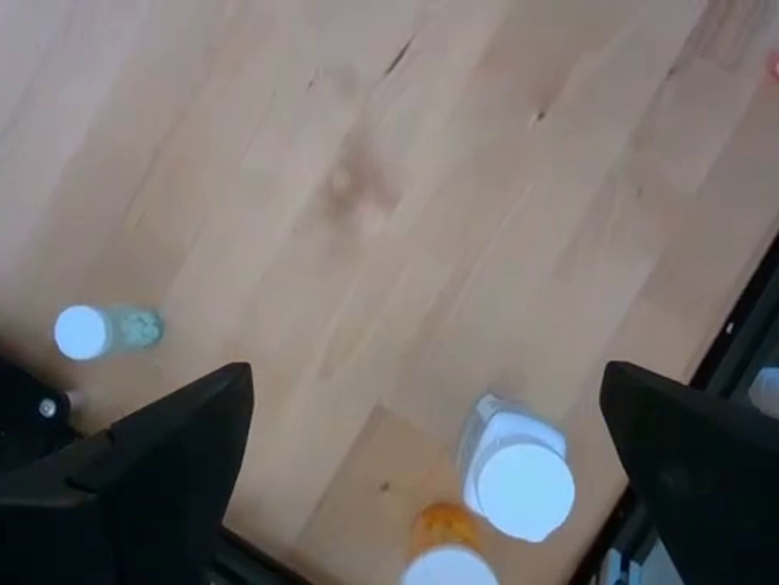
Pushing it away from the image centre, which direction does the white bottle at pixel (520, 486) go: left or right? right
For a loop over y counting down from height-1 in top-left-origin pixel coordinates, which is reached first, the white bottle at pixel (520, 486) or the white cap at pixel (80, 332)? the white bottle
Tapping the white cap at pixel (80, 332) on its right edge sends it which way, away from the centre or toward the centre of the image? away from the centre
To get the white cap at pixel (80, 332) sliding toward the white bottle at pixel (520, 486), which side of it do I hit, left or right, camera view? left
